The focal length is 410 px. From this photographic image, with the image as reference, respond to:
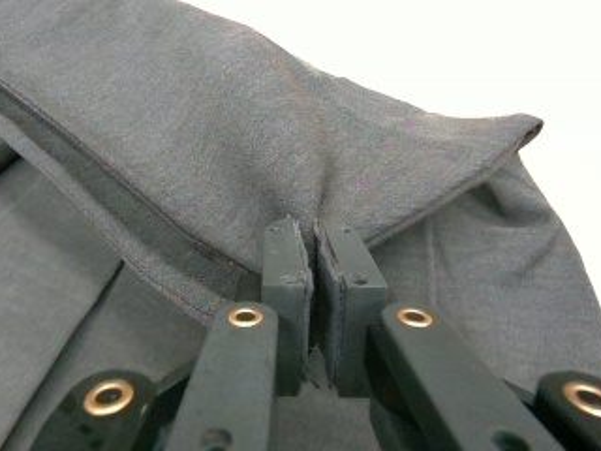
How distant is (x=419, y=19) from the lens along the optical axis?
0.283 m

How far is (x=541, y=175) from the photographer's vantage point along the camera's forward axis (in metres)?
0.223

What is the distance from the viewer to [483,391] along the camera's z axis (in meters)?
0.057

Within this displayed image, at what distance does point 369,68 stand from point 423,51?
4.3 centimetres

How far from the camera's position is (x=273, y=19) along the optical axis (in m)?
0.263

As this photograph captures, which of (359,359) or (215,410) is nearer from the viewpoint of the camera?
(215,410)

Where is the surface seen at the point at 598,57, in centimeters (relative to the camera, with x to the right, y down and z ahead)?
(19.6, -11.1, 28.3)

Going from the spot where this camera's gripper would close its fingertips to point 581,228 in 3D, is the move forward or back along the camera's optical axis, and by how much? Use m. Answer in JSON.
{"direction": "forward", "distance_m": 0.096}

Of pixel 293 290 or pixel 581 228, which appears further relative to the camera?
pixel 581 228

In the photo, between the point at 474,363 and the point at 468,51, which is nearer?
the point at 474,363

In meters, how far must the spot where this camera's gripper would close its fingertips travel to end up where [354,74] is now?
0.168

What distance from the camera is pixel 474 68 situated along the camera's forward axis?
263mm

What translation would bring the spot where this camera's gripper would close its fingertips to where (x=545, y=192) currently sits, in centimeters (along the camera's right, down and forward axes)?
(12.4, -2.3, 10.5)

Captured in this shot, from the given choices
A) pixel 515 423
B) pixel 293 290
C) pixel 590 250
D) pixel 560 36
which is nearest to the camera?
pixel 515 423

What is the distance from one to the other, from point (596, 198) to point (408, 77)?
0.119 metres

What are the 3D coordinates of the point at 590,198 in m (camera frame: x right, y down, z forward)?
(0.148, -0.014, 0.219)

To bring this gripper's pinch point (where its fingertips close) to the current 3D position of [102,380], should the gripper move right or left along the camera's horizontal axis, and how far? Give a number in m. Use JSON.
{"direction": "left", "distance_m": 0.031}

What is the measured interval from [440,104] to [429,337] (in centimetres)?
20.4

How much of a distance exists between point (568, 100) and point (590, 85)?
0.083 feet

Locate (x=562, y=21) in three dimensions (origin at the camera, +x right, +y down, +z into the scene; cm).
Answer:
(18.3, -14.3, 29.8)

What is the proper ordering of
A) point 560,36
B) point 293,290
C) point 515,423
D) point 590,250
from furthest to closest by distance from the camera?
point 560,36 → point 590,250 → point 293,290 → point 515,423

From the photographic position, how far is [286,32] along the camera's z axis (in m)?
0.257

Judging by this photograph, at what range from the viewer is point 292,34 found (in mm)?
257

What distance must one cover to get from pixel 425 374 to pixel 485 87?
0.788 ft

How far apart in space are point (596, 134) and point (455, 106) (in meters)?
0.081

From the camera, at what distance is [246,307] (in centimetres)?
7.6

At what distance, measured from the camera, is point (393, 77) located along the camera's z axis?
25.0cm
